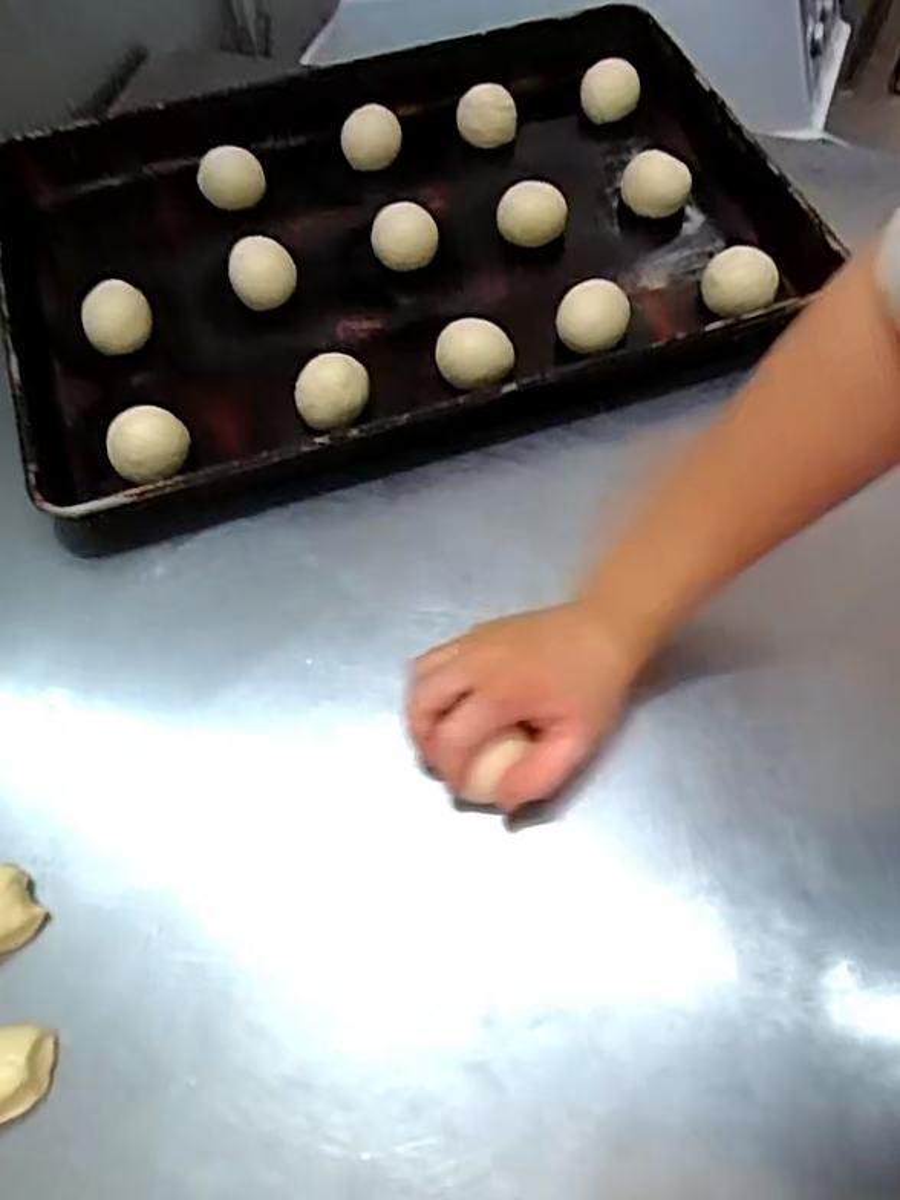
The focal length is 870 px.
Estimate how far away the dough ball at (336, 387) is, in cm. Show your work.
Endpoints: (329, 352), (329, 432)
Real span ≈ 5.7 cm
Span in the image = 432 - 352 = 80 px
Distance from the camera = focal length * real span / span in the image = 870 * 5.7 / 80 = 62.0 cm
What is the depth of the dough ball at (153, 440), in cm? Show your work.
Endpoints: (105, 443), (191, 443)
Real span ≈ 6.0 cm
Span in the image = 191 - 105 = 86 px
Distance from the camera = focal length * real span / span in the image = 870 * 6.0 / 86 = 60.7 cm
